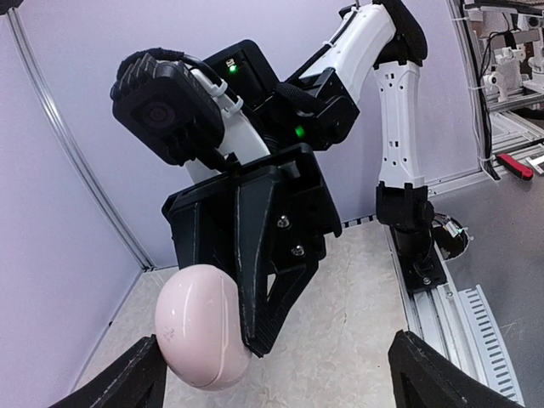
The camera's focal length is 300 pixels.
Need depth of the spot at pixel column 102, row 362 from the camera. In centimetres, please. Return JSON. -> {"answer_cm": 55.9}
How far does the camera sit from the spot at pixel column 190, row 36? In centimetres, please. Return JSON. -> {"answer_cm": 55.9}
Ranking the spot at pixel column 244, row 312 and the spot at pixel column 90, row 234 by distance from the camera, which comes out farther? Return JSON. -> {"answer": "spot at pixel column 90, row 234"}
Distance from the spot at pixel column 244, row 312 to the spot at pixel column 190, row 36? In centimetres, please. Return JSON. -> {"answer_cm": 62.4}
If you measured from the camera, how much farther would the spot at pixel column 345, row 78 be than the spot at pixel column 217, row 370? In centimetres, please. Return JSON. -> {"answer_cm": 19.2}
Camera distance of the spot at pixel column 287, row 307? In centimetres, please. Return JSON. -> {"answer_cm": 14.0}
If you measured straight from the spot at pixel column 90, row 234 to the spot at pixel column 102, row 362 with a ruler, what would you get? In centimetres, please. Return JSON. -> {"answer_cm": 36.7}
